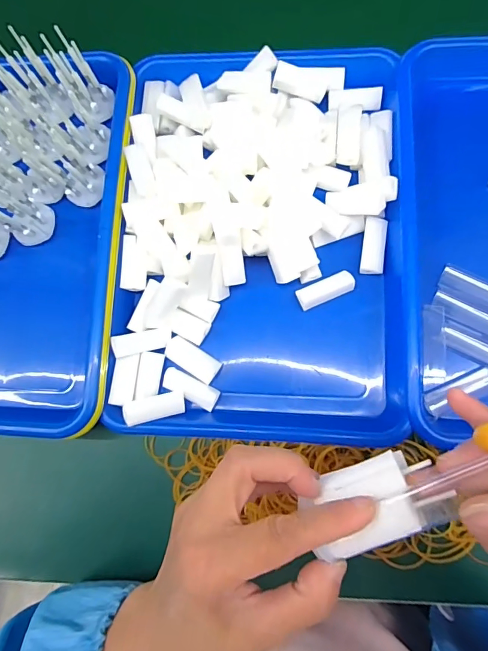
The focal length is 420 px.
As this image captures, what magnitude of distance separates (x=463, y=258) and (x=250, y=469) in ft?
0.84

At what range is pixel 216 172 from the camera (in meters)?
0.34

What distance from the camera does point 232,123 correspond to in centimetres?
35.4

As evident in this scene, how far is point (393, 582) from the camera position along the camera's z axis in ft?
1.02

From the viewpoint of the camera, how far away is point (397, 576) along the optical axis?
1.022ft

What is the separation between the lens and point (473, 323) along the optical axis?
0.33 meters

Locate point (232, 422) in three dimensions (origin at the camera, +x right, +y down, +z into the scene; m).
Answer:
(-0.009, 0.079, 0.341)

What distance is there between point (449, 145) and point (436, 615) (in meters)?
0.39

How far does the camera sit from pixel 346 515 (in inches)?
7.37

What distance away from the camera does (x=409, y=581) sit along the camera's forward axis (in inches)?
12.18

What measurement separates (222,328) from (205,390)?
0.176ft

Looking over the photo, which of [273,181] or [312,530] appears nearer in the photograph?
[312,530]

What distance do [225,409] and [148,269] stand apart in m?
0.13

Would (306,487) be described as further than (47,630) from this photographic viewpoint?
No

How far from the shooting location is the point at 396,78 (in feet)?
1.16

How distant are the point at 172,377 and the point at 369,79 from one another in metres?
0.31

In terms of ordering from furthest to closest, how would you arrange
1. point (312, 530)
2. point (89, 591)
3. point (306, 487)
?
point (89, 591)
point (306, 487)
point (312, 530)

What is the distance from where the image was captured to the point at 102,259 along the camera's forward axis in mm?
330

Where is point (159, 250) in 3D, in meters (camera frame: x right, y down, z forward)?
(-0.072, -0.064, 0.356)

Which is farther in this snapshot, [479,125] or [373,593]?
[479,125]

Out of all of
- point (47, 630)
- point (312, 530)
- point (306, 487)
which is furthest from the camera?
point (47, 630)

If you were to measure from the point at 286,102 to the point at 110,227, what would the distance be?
0.19m

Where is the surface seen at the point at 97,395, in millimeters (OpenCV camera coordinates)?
(-112, 53, 319)
